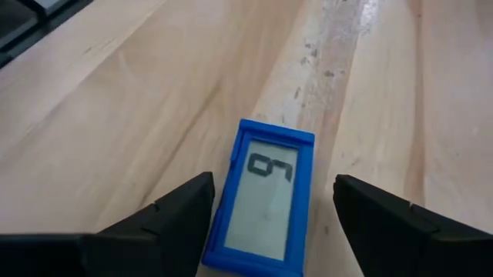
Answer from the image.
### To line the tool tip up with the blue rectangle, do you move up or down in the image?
Down.

